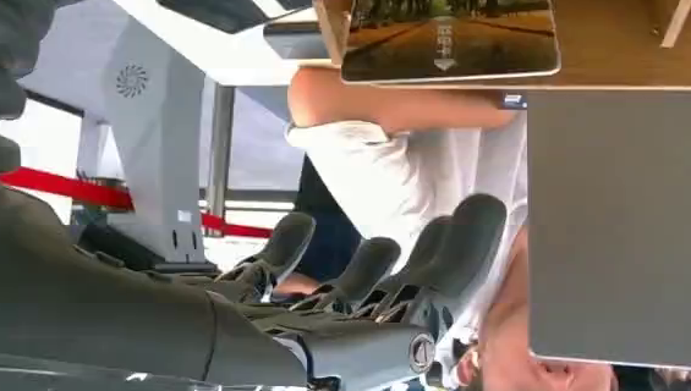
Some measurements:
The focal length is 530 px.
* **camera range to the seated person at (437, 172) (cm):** 62.9
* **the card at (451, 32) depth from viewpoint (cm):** 13.7
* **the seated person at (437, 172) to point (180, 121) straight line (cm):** 93.2
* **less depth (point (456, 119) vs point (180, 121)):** point (456, 119)
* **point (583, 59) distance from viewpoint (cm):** 16.0
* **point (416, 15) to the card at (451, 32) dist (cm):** 1.3
